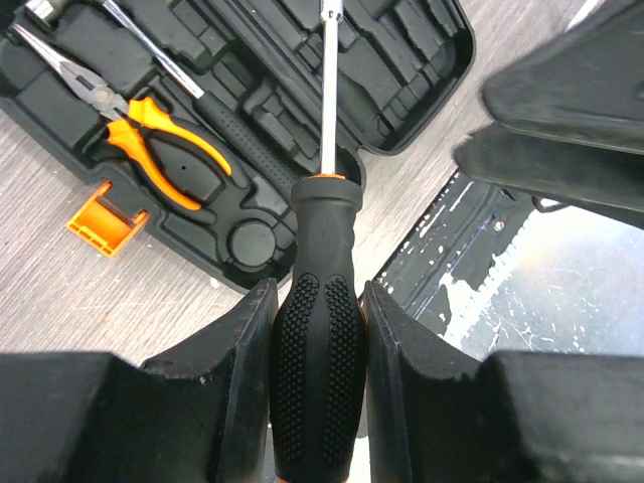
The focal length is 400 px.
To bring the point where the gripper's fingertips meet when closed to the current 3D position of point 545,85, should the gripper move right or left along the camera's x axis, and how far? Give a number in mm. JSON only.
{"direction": "right", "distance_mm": 60}

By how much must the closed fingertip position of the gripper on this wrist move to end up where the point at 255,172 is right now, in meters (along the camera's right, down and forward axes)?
(-0.048, -0.070, 0.148)

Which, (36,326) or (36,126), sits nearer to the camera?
(36,126)

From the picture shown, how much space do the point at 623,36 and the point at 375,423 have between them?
11.8cm

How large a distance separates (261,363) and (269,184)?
8.24 inches

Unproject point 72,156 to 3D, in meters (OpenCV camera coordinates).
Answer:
(-0.153, -0.053, 0.239)

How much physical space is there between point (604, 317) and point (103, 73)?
0.60 m

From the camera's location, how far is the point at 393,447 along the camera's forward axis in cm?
7.8

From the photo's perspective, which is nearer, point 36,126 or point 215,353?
point 215,353

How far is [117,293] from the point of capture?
29.3 cm

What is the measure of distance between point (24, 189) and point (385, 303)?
0.27m

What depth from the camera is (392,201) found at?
0.37 m

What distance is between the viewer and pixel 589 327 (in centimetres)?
50.1

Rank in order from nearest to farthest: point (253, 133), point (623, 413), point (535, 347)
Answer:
point (623, 413)
point (253, 133)
point (535, 347)

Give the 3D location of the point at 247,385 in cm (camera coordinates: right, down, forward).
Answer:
(-1.7, 3.3, 9.1)

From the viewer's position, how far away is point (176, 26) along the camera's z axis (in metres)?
0.26

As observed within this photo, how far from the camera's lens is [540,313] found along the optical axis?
46.6 cm

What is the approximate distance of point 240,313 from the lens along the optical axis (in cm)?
10.7

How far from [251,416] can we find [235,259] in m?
0.22

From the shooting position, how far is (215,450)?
6.8 centimetres

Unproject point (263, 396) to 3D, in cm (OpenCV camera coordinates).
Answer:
(-1.7, 4.4, 11.3)

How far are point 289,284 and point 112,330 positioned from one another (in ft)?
0.46

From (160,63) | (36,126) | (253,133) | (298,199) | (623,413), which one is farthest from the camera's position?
(253,133)

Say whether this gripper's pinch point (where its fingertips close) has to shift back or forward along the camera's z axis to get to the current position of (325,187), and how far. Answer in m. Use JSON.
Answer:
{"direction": "back", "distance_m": 0.023}

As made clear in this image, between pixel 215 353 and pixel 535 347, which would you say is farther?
pixel 535 347

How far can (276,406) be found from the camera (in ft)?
0.37

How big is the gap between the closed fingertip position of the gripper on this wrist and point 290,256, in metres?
0.18
